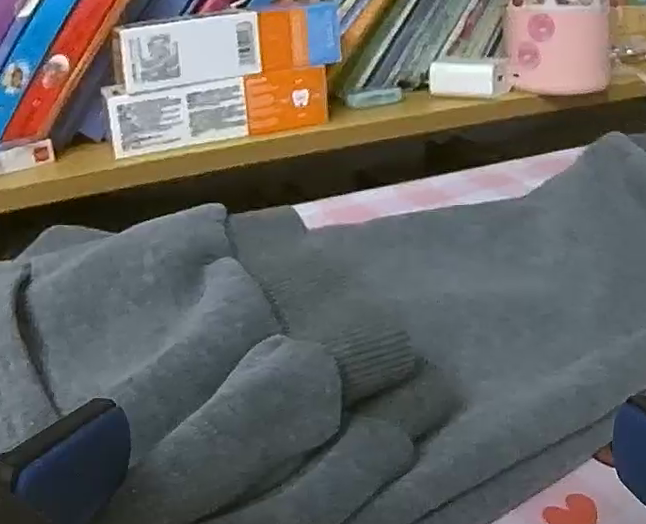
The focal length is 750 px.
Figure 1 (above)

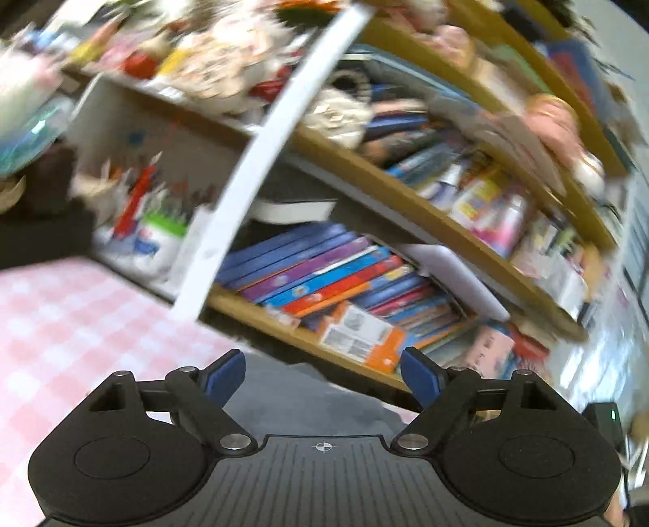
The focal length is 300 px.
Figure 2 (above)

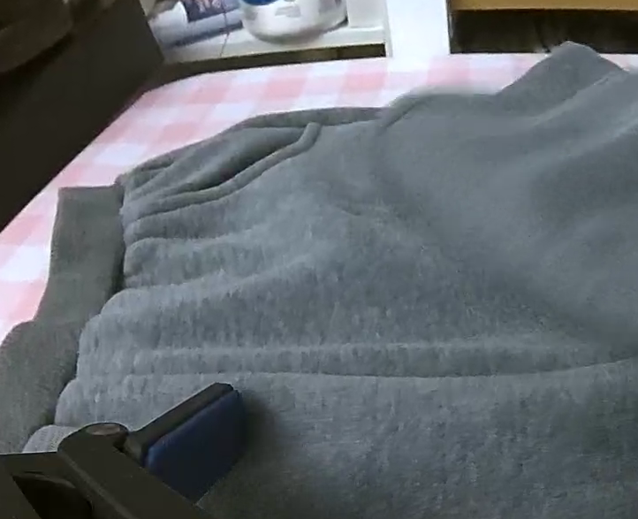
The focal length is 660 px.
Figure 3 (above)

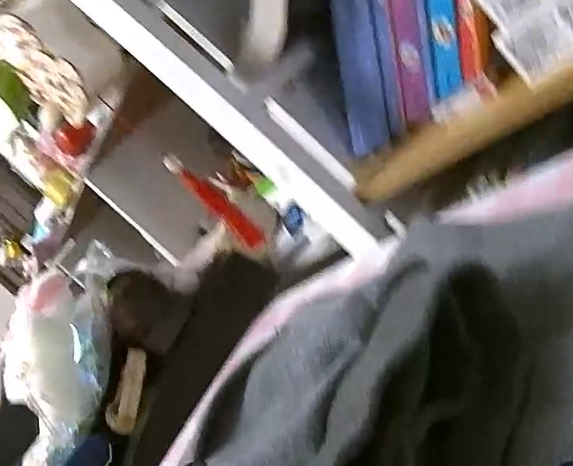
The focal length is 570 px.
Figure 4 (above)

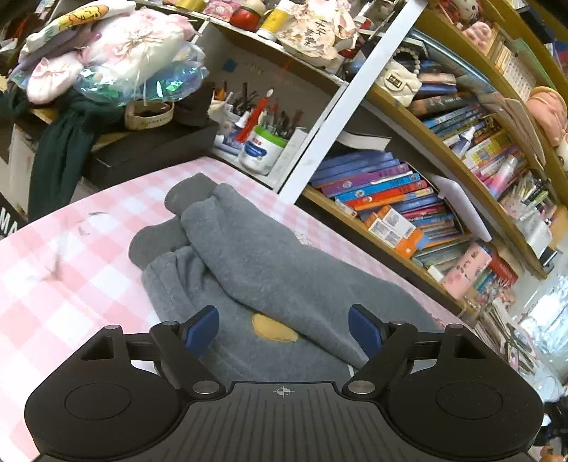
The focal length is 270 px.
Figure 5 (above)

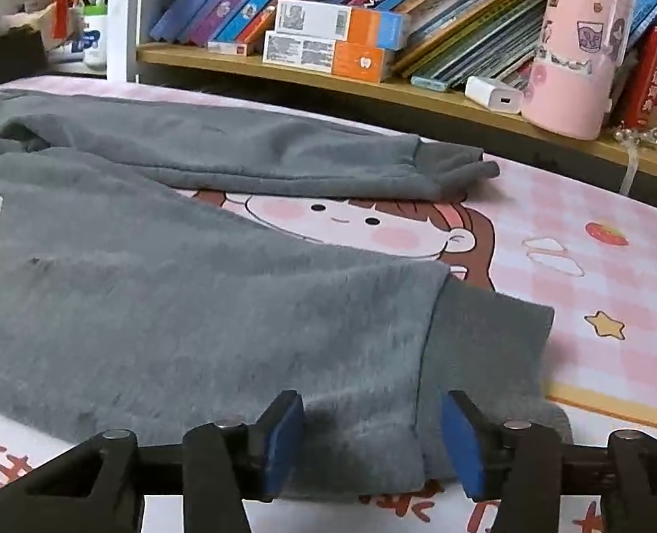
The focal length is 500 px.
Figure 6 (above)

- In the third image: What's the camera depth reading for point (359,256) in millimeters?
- approximately 186 millimetres
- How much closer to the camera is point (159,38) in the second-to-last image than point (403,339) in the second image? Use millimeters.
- 225 millimetres
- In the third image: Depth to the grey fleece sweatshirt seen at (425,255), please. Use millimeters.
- approximately 183 millimetres
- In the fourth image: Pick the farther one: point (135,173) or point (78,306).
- point (135,173)
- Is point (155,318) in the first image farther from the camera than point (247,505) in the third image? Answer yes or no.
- yes
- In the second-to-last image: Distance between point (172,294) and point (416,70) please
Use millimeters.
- approximately 645 millimetres
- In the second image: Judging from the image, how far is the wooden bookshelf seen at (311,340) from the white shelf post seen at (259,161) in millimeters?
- approximately 279 millimetres
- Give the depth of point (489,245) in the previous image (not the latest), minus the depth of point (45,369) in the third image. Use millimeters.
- 538 millimetres
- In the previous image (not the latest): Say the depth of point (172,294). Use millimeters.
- approximately 168 millimetres
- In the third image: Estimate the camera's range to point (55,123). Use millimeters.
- approximately 371 millimetres
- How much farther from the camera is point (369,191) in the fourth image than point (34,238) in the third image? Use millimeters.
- 184 millimetres
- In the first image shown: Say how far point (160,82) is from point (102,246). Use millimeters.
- approximately 238 millimetres
